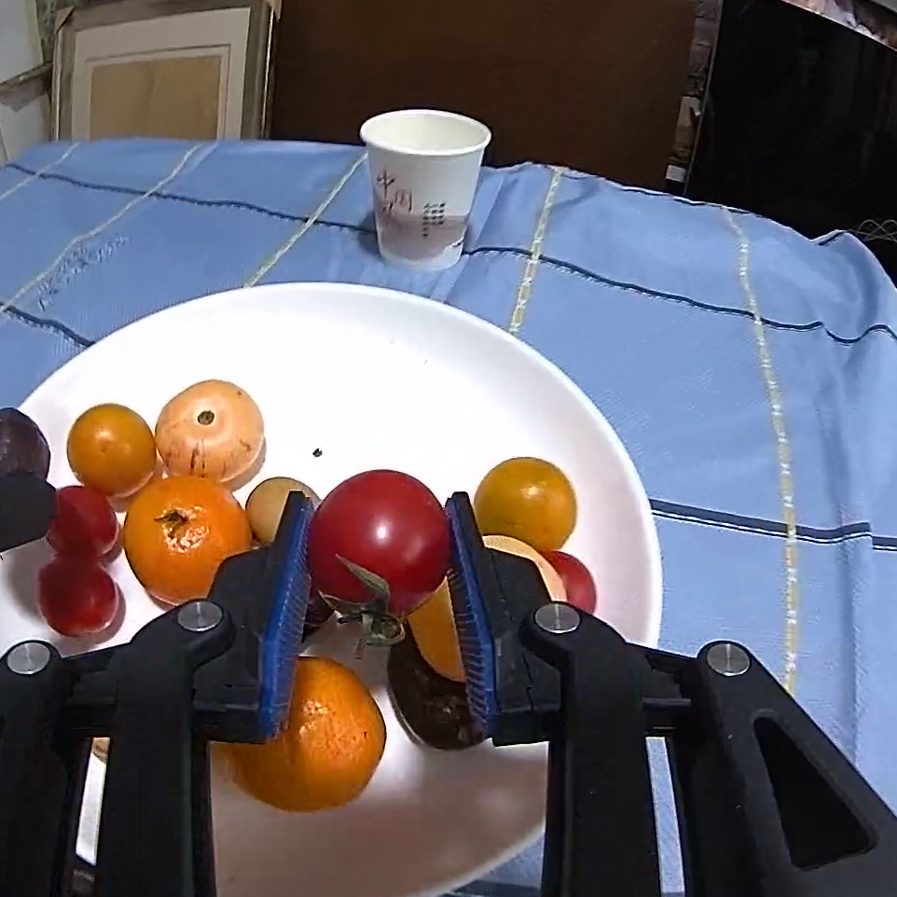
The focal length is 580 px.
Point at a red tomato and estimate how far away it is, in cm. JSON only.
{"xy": [381, 541], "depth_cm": 10.2}
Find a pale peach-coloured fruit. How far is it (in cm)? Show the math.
Position in the image: (211, 431)
Opposite edges: (156, 421), (266, 441)
Apparent size = sqrt((266 - 156)^2 + (441 - 421)^2) = 112 px
True size: about 4.4 cm
Depth = focal length * true size / apparent size = 580 * 4.4 / 112 = 22.8 cm
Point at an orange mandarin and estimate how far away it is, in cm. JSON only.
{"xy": [181, 550], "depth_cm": 16.6}
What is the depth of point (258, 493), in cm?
19.4
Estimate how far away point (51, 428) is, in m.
0.216
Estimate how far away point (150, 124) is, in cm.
117.7
